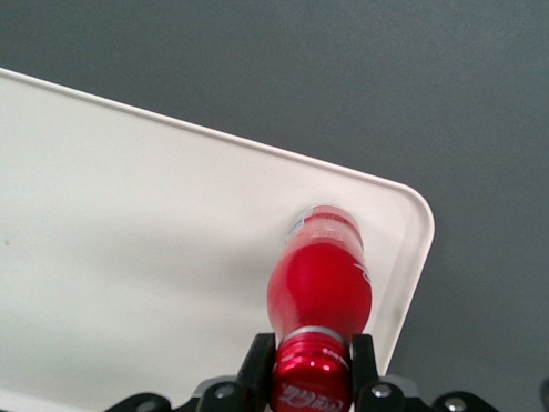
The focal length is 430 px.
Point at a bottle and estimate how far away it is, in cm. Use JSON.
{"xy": [318, 287], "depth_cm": 17.6}
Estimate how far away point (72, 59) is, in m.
0.291
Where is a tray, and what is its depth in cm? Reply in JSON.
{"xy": [131, 225], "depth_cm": 31.2}
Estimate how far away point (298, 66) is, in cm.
29.3
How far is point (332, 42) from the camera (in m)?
0.290
